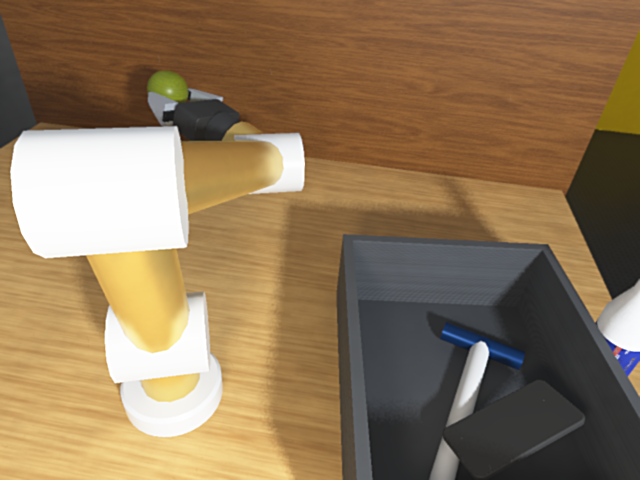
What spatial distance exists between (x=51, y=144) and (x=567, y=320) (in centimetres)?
59.9

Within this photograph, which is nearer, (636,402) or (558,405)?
(636,402)

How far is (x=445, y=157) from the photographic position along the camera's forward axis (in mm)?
1052

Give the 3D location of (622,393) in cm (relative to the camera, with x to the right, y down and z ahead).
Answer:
(31.8, 16.1, 50.0)

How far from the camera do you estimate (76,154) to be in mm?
305

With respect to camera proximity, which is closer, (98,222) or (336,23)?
(98,222)

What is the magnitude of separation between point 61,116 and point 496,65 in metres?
0.991

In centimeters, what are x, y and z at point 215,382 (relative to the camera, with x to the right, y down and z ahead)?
(-12.6, 17.2, 57.5)

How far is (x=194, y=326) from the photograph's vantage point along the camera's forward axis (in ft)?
1.627

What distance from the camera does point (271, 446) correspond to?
0.553m

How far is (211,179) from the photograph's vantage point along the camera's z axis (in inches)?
17.19

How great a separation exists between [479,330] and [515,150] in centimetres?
48.3

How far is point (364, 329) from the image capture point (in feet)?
2.290

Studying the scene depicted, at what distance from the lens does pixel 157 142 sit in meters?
0.318

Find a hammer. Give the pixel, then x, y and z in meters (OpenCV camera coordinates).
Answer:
(469, 385), at (0.189, 0.184, 0.601)

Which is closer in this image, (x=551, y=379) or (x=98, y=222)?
(x=98, y=222)

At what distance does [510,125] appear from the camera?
98.6 cm

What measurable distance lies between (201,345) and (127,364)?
0.248 feet
